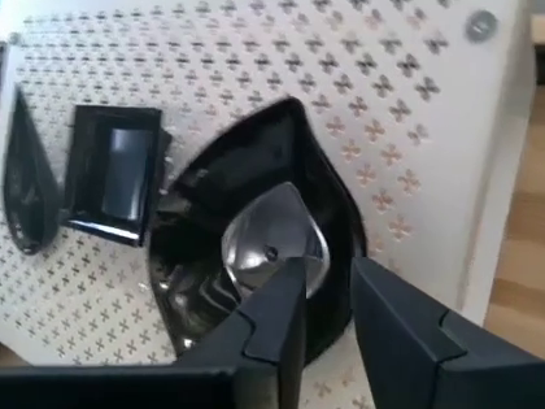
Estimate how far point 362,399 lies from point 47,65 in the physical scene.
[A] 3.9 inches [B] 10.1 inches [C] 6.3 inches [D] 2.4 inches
B
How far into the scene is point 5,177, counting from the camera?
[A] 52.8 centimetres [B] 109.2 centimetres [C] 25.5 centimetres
C
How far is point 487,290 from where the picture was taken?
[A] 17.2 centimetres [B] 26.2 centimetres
B
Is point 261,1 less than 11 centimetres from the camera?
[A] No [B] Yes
A
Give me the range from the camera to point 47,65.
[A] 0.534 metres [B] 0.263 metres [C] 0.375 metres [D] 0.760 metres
B
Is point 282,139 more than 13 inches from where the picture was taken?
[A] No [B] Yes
A
